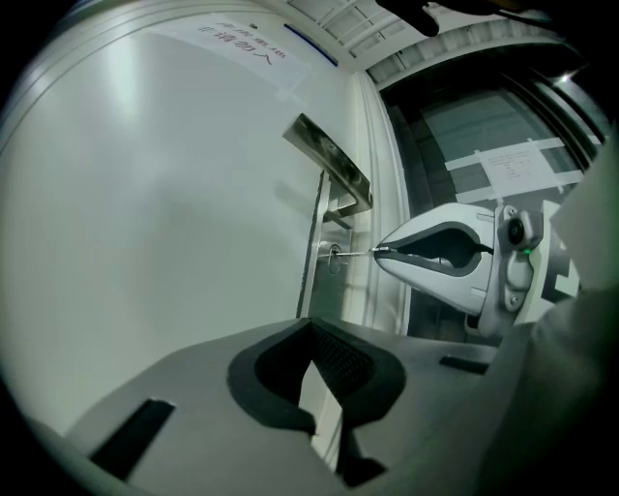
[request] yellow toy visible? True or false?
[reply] False.
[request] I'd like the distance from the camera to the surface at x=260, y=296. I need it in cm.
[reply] 13.0
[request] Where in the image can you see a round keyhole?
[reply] x=335, y=259
